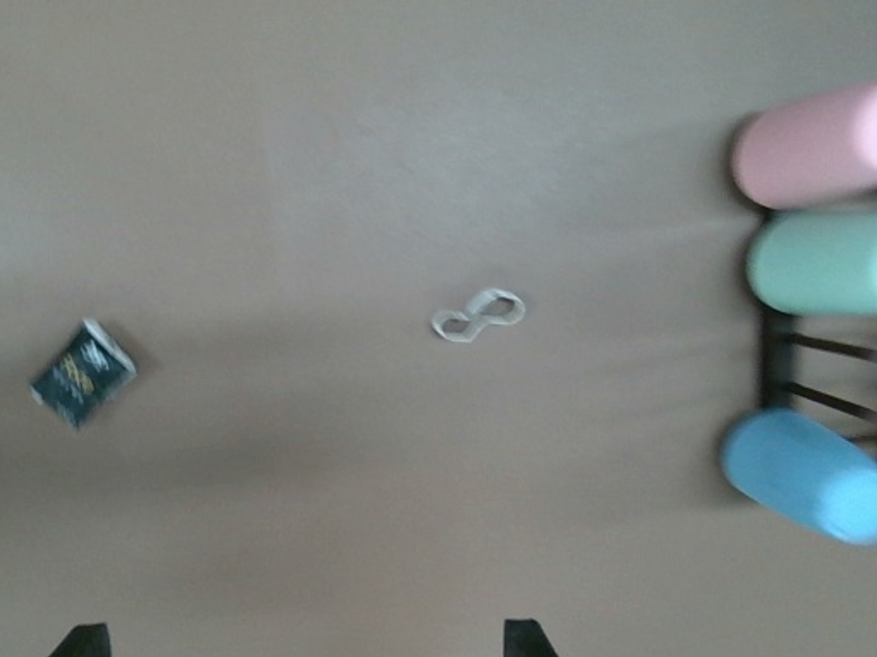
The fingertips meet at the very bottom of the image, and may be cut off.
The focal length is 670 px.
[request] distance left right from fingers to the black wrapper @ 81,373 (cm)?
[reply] 20.1 cm left
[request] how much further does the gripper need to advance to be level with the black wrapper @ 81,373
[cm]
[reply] About 37.1 cm
